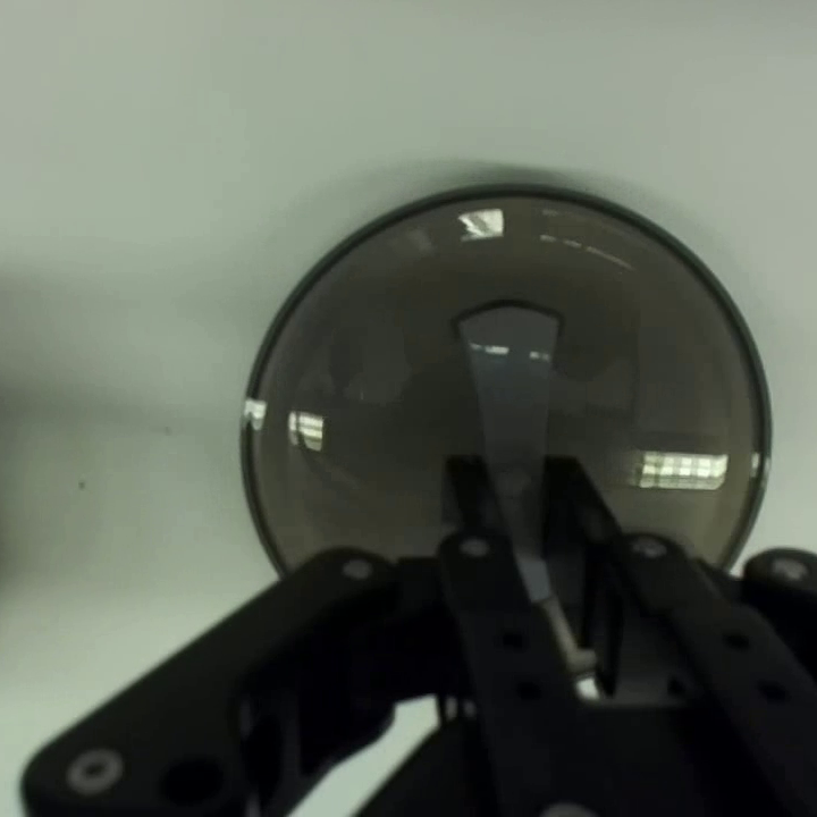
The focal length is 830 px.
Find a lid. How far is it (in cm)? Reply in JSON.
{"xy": [513, 333], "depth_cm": 17.4}
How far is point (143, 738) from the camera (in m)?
0.09
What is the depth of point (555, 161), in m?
0.18
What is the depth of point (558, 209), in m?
0.17
